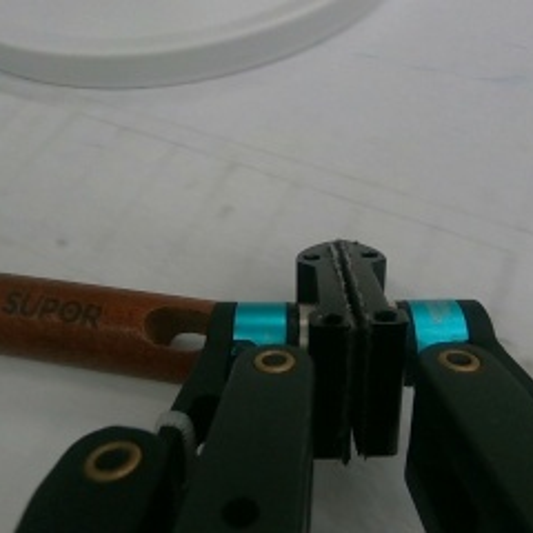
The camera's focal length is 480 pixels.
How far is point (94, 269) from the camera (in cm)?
12.4
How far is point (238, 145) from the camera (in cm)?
14.4
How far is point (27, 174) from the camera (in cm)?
14.2
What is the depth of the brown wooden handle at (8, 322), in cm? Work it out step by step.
Actual size ≈ 1.6 cm
Opposite edges: (5, 351), (15, 276)
Size in the image = √((15 - 5)² + (351 - 276)²) = 76 px
Distance from the camera = focal length · actual size / size in the image = 480 · 1.6 / 76 = 10.1 cm
